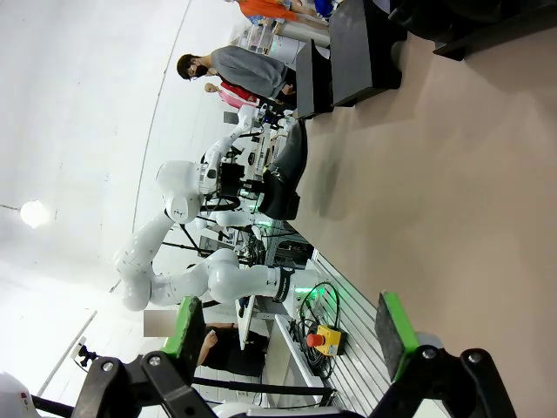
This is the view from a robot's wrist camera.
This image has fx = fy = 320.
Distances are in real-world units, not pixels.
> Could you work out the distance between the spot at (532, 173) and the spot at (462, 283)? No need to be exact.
15cm
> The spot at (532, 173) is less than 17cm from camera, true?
nope
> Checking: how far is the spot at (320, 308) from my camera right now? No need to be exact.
106cm
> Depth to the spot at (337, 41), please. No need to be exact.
68cm
